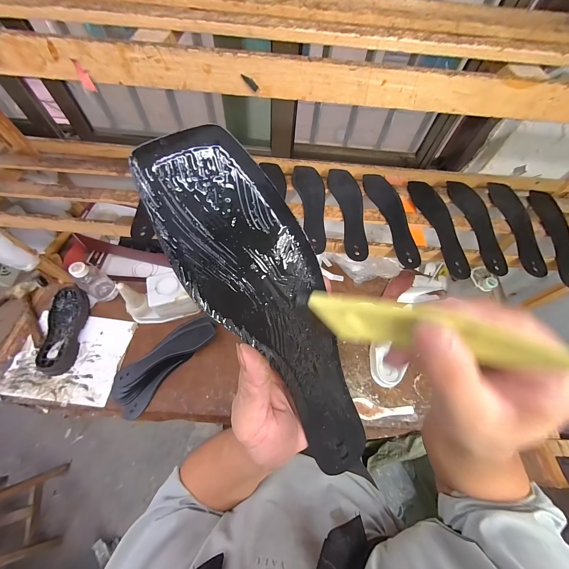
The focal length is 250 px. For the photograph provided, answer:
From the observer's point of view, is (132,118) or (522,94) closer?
(522,94)

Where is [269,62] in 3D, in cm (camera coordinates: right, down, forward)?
(-1.6, -24.2, 26.8)

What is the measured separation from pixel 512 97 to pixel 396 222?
27.7 centimetres

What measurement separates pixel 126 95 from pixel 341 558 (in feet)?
3.48

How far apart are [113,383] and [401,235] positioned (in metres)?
0.82

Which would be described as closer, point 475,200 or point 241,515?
point 241,515

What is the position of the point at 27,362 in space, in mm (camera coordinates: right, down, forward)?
(-726, 220, 692)

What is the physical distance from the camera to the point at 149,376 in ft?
2.21

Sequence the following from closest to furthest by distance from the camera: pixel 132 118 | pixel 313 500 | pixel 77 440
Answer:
pixel 313 500
pixel 132 118
pixel 77 440

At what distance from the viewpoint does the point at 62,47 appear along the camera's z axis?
26.6cm

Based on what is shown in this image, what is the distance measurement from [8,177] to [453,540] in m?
1.03

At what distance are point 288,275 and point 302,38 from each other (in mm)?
330

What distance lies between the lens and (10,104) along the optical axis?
0.73 m

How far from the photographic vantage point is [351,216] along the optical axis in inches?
21.68

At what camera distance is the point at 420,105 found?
29.6cm

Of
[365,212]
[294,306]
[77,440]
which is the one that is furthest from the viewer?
[77,440]

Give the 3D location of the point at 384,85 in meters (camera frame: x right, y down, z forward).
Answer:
(0.115, -0.228, 0.281)

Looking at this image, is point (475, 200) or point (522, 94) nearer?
point (522, 94)

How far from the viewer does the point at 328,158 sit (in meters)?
0.78

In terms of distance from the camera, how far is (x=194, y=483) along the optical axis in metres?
0.29

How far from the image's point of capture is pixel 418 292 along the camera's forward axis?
831mm

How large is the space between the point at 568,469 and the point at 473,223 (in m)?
0.68

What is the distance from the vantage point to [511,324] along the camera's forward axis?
0.11 m
